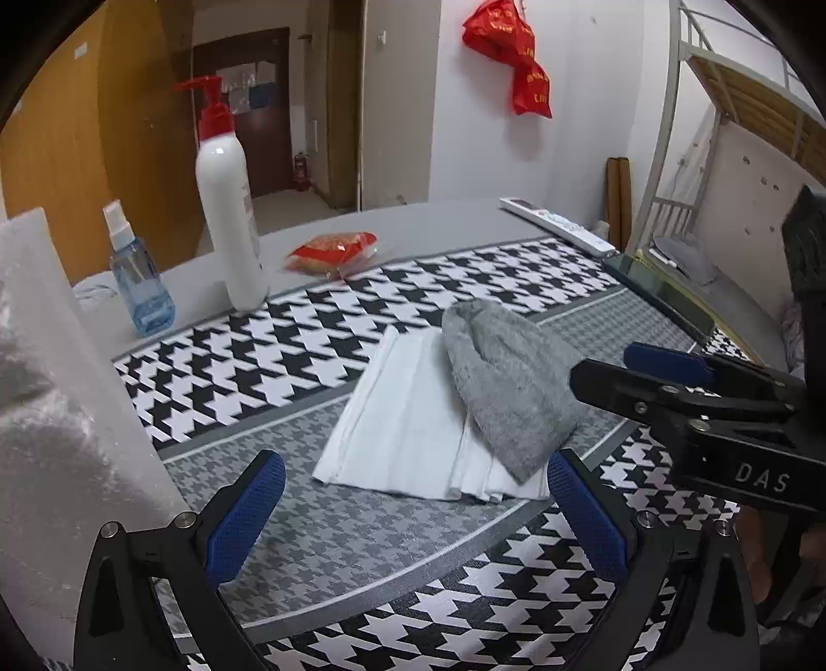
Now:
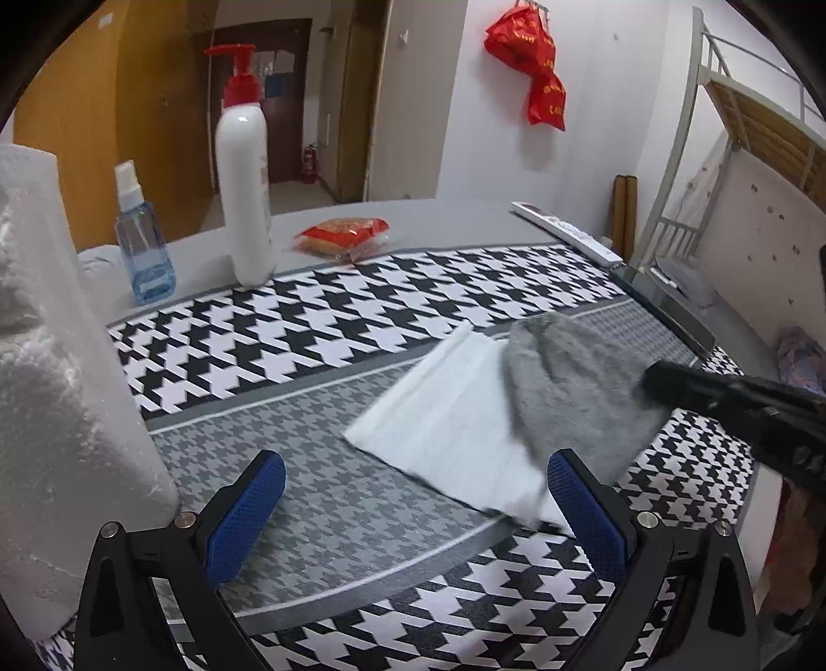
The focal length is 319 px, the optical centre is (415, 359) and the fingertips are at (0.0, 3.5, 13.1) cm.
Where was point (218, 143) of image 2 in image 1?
[199, 177]
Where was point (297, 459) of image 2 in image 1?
[300, 478]
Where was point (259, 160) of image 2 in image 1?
[241, 190]
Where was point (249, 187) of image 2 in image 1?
[233, 217]
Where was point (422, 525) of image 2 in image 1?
[418, 534]
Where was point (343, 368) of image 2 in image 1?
[338, 387]
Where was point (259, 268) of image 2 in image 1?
[252, 292]
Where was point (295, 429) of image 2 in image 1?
[296, 450]
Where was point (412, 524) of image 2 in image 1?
[409, 533]
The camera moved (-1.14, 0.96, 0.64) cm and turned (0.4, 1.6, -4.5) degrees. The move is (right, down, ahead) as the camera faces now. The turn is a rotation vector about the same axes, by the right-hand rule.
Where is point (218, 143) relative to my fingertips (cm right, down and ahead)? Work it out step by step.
Match in image 1: (199, 177)
Lens distortion: too large to triangulate
Depth: about 14.8 cm
Right of the camera: about -13.5 cm
Down from the camera: about -14.8 cm
From the fingertips = (right, down, depth) - fingertips = (-13.5, -14.8, 14.8) - (0.0, 3.5, 13.1) = (-13.5, -18.3, 1.7) cm
Is that point where the fingertips would close? no
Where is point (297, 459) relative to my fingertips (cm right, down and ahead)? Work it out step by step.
Match in image 1: (300, 478)
Lens distortion: too large to triangulate
Depth: about 14.0 cm
Right of the camera: about -5.7 cm
Down from the camera: about 4.8 cm
From the fingertips = (right, down, depth) - fingertips = (-5.7, 4.8, 14.0) - (0.0, 3.5, 13.1) = (-5.7, 1.3, 0.9) cm
Is that point where the fingertips would close? no
